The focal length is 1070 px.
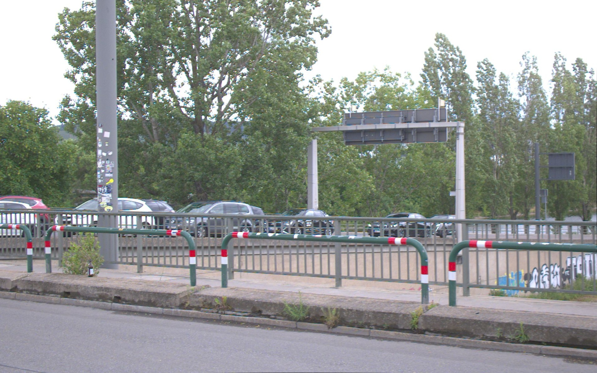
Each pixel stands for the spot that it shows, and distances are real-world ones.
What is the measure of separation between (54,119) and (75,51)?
969 cm

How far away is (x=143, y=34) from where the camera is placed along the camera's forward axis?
60.4m

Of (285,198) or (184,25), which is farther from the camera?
(285,198)

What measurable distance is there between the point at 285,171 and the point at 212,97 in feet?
22.0

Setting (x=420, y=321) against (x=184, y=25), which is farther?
(x=184, y=25)

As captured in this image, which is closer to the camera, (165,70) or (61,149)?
(61,149)

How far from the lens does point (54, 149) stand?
2130 inches

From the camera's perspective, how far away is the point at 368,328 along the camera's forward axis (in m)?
11.3

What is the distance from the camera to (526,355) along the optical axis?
10074mm

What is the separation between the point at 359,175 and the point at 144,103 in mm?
18215

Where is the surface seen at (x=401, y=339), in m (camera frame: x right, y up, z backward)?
(1.08, -1.61, -10.97)

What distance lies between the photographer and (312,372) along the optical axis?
926 cm

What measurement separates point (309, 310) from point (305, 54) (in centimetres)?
5327

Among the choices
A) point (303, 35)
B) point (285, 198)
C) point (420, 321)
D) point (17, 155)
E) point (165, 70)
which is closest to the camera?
point (420, 321)

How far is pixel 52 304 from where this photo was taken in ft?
48.2

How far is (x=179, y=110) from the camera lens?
61581 millimetres

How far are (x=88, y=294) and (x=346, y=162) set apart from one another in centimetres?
6174

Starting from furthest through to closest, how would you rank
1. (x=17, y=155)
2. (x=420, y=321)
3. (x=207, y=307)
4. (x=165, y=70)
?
(x=165, y=70) → (x=17, y=155) → (x=207, y=307) → (x=420, y=321)

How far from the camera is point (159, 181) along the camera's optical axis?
65.1 m

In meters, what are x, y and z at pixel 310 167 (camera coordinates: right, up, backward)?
(1.02, 1.12, -76.93)

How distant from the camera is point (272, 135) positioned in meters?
65.0

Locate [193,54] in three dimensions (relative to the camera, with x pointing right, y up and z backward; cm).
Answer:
(-689, 855, -7135)

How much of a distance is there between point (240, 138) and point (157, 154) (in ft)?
17.7
